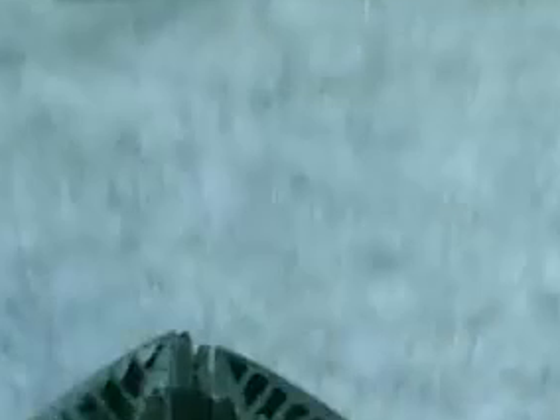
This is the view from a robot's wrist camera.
- How much distance separates the camera from the surface at x=146, y=91? Give it in centimetres. No need to be exact.
- 20cm
- If you measured straight from the surface at x=196, y=34 to the surface at x=146, y=91 with a ruler, what would you get? Give it in centimetres. No need to be exact.
- 2cm
- At what distance from the camera does the surface at x=551, y=62 appear? Give it in centimetres. No need to be exact.
- 21cm
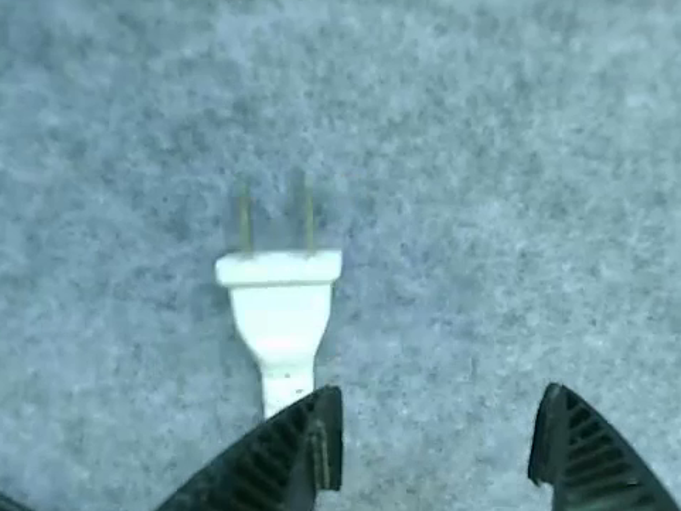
- How much distance separates the camera from the loose two-prong plug at pixel x=279, y=307? Give it in centimetres. No need to be exact.
- 14cm
- If you measured straight from the loose two-prong plug at pixel x=279, y=307 to the surface at x=414, y=283 with a ruler, what would you get? Give it in centimetres. No need to be exact.
- 3cm
- At what distance from the camera does the surface at x=414, y=283 appear? Give it in centimetres. No need to be exact.
- 14cm
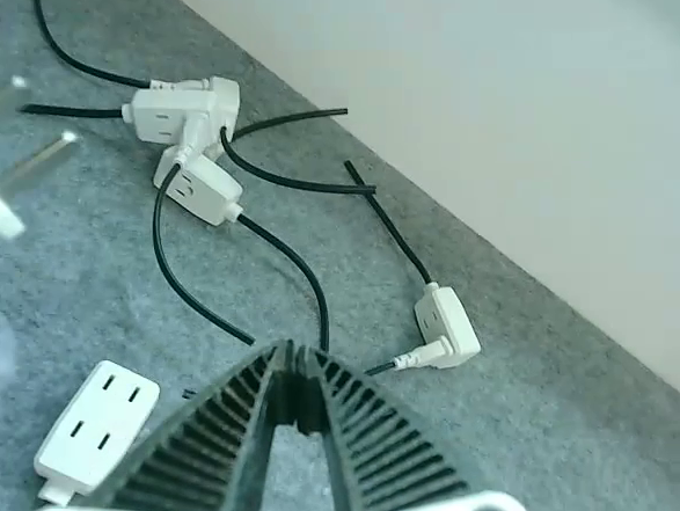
- How much distance separates the camera from the surface at x=543, y=34? Give it in centimetres. No need to be exact.
- 36cm
- If you measured straight from the surface at x=19, y=117 to the surface at x=543, y=34 with a ruler, what would you get? Give it in centimetres. No need to be exact.
- 34cm
- At what distance from the camera does the surface at x=19, y=117 appear? Give it in centimetres. No need to be exact.
- 31cm
